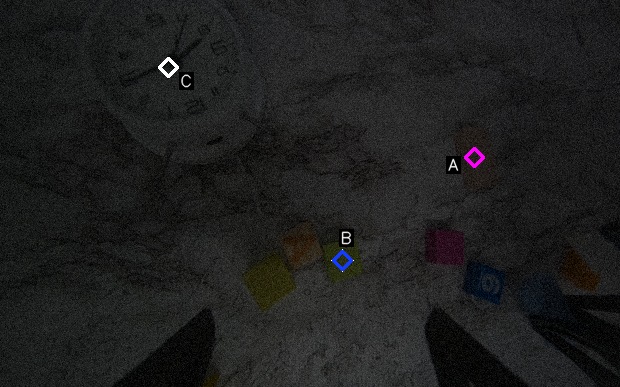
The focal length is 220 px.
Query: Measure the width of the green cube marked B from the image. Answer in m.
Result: 0.031m
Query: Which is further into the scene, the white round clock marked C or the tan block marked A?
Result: The tan block
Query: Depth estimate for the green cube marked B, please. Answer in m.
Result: 0.187m
